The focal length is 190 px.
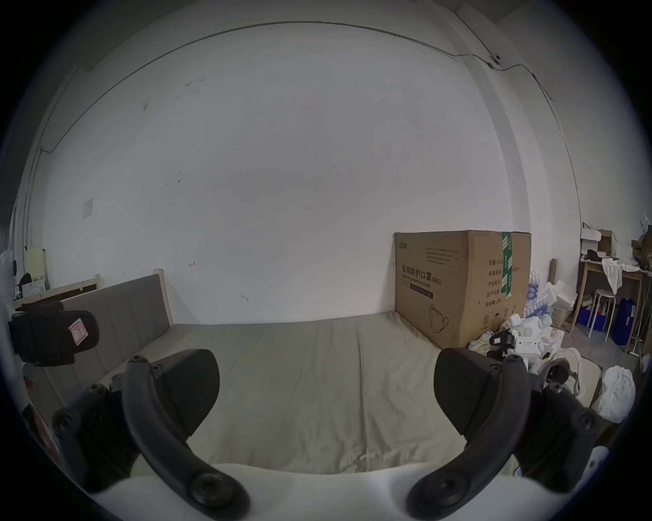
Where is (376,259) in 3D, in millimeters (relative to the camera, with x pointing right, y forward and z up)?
(305, 1133, 5)

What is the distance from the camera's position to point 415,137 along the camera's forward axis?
1.068 m

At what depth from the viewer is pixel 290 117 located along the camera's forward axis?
0.974 metres

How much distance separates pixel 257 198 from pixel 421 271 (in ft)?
3.120

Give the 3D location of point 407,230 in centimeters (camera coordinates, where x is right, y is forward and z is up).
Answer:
(51.1, 113.3, 19.3)

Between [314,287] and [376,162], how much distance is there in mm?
848

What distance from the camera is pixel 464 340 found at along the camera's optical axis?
1.900ft

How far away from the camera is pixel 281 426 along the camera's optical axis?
0.374 m

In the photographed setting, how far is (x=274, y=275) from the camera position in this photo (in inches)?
42.17

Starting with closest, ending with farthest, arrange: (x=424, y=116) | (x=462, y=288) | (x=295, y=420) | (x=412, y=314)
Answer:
(x=295, y=420), (x=462, y=288), (x=412, y=314), (x=424, y=116)

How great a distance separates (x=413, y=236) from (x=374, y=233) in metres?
0.254

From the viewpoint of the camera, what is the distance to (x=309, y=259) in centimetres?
108.5

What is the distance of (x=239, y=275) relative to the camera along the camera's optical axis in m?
1.048

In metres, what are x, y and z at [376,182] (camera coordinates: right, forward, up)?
(0.307, 1.079, 0.475)

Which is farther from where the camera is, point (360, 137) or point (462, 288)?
point (360, 137)

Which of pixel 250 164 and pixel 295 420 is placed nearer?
pixel 295 420

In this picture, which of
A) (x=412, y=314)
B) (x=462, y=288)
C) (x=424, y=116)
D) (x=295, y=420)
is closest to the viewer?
(x=295, y=420)

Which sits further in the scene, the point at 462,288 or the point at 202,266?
the point at 202,266

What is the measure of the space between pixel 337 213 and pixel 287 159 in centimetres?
43.6

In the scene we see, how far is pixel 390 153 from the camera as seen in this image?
1065 mm

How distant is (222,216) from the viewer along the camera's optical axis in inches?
39.36

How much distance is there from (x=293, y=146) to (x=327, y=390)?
47.31 inches

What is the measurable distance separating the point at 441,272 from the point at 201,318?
4.450 feet
